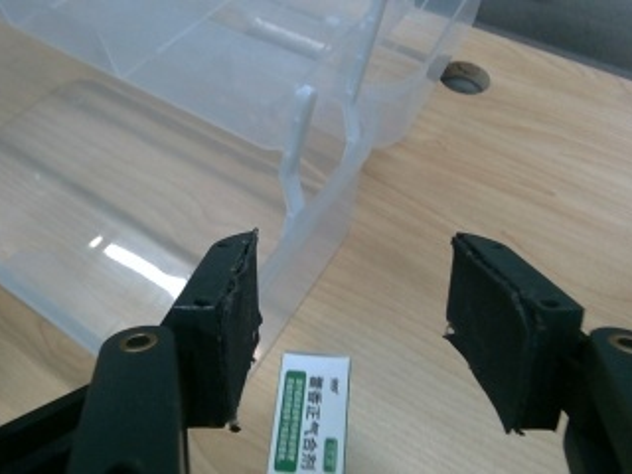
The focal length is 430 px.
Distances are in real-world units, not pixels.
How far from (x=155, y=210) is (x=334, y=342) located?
0.549ft

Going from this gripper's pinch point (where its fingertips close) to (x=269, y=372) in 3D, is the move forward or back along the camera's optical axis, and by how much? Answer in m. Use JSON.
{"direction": "forward", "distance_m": 0.149}

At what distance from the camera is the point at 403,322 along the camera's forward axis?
28.0 cm

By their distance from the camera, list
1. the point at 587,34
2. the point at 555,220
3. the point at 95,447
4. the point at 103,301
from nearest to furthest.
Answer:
the point at 95,447, the point at 103,301, the point at 555,220, the point at 587,34

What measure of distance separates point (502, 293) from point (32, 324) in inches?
11.62

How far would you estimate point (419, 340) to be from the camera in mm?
274

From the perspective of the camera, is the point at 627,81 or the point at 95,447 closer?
the point at 95,447

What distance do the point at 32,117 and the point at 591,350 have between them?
0.44 m

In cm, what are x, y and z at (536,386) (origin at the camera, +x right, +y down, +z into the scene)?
(3.7, 2.5, 7.2)

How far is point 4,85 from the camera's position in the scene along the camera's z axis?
398 mm

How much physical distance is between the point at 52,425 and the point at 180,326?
22mm

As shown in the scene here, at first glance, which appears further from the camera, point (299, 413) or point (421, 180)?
point (421, 180)

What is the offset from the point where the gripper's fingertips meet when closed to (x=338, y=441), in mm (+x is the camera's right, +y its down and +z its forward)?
(-1, 68, 43)

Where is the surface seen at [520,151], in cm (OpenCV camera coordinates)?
(17.4, -7.3, 36.4)

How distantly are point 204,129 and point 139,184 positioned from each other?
0.07 meters

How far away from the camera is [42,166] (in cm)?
34.5

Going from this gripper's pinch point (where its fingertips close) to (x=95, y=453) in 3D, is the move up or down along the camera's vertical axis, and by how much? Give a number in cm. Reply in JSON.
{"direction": "down", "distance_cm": 1.8}

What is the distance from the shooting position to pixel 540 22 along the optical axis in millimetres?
1510

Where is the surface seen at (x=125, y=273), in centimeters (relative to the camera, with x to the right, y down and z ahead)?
(-13.1, 2.5, 29.6)

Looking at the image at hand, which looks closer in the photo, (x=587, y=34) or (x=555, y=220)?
(x=555, y=220)

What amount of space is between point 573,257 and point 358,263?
15.7cm

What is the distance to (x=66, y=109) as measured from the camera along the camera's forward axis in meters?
0.38

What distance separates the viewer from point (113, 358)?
0.209 feet

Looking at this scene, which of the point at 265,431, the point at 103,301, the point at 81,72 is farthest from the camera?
the point at 81,72

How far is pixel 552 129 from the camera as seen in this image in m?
0.38

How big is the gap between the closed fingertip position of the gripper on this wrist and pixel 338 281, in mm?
185

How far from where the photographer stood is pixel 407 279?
0.975 feet
